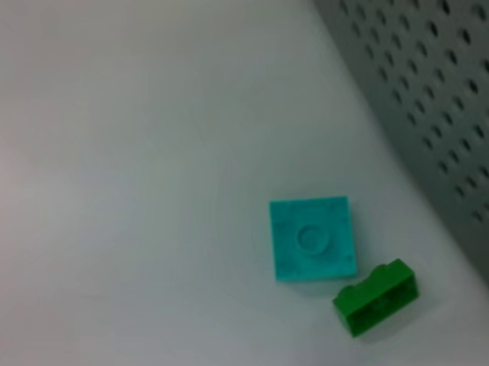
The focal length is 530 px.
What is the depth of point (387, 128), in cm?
22.3
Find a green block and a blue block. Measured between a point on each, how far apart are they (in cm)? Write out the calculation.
Green block: pixel (365, 303), depth ≈ 20.0 cm
Blue block: pixel (312, 232), depth ≈ 21.3 cm
Offset across the image ≈ 3.2 cm
Depth offset = 21.3 − 20.0 = 1.3 cm
Distance = √(offset across the image² + depth offset²) = √(3.2² + 1.3²) = 3.5 cm
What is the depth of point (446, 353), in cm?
20.9
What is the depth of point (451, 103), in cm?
16.3
